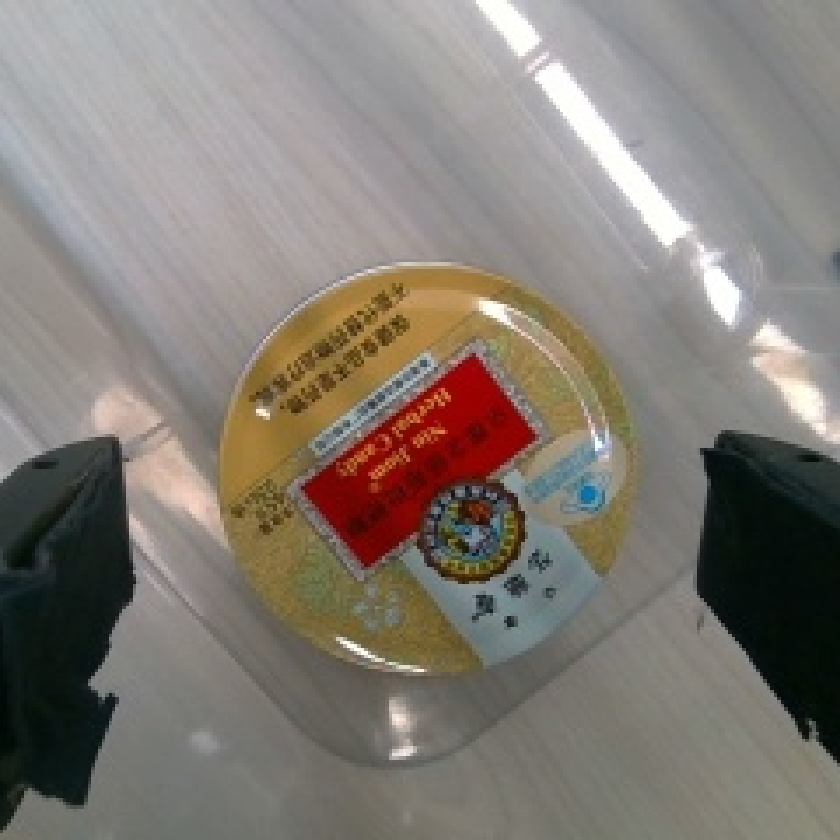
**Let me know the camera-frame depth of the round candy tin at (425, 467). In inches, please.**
4.9 in

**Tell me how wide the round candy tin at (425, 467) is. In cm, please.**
6.8 cm

